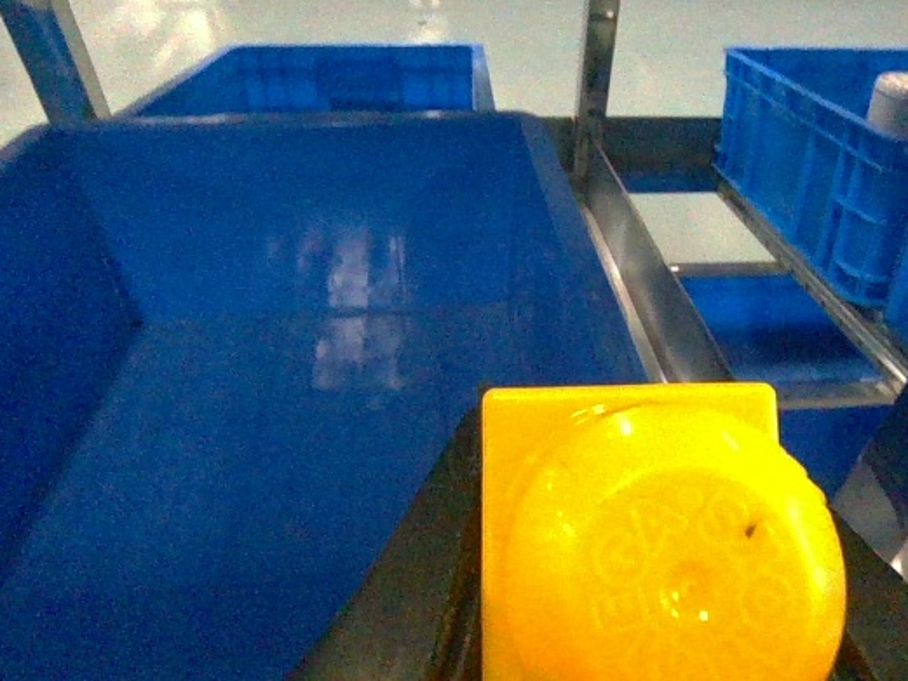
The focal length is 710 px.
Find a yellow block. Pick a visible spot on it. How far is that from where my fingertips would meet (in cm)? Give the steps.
Where the fingertips would meet: at (593, 438), depth: about 10.0 cm
Yellow block: at (661, 540), depth: about 6.2 cm
Forward = object depth - fingertip depth = 6.2 - 10.0 = -3.8 cm
Right of the fingertips: about 0.3 cm
Down from the fingertips: about 0.0 cm
Distance = sqrt(forward^2 + right^2 + down^2) = sqrt((-3.8)^2 + 0.3^2 + 0.0^2) = 3.8 cm
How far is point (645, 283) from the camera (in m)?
0.700
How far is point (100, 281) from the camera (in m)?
0.525
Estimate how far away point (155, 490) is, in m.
0.438
